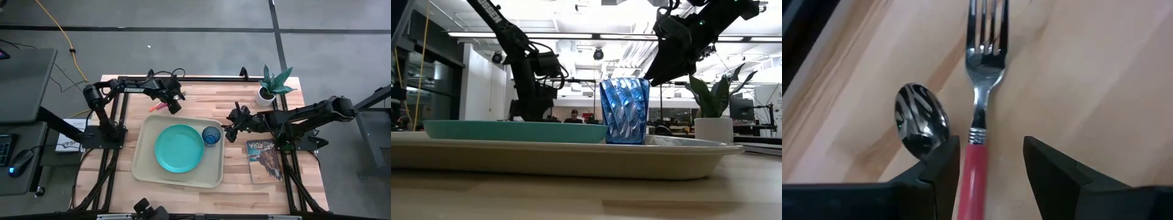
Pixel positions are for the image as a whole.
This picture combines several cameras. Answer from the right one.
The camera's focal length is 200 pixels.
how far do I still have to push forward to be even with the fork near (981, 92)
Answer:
2 cm
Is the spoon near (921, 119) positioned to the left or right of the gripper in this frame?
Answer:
left
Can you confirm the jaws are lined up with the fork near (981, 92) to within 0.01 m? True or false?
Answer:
false
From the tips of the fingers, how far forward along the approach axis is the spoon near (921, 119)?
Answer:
1 cm
